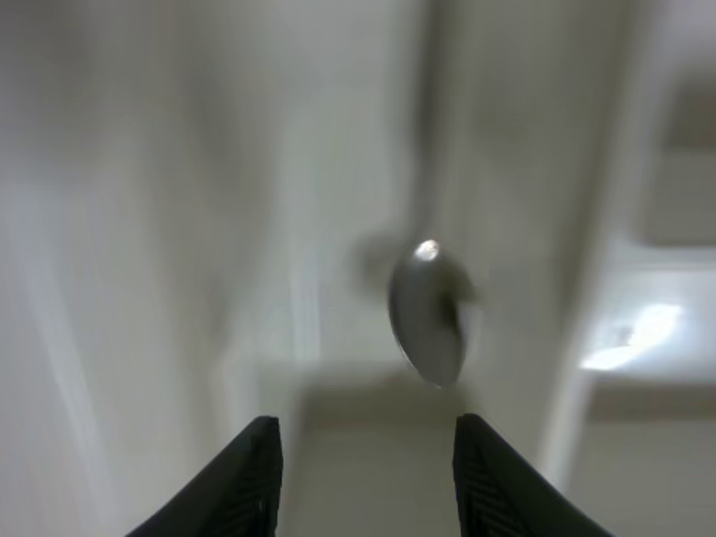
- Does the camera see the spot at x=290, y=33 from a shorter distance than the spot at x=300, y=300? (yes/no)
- yes
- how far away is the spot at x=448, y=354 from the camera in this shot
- 6.3 inches
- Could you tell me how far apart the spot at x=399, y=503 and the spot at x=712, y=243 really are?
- 5.1 inches
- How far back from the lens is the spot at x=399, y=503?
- 6.0 inches
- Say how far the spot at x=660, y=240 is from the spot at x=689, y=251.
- 0.6 inches
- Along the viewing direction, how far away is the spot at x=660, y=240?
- 5.8 inches
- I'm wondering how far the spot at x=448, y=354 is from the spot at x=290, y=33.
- 4.2 inches
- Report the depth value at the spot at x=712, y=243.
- 5.9 inches
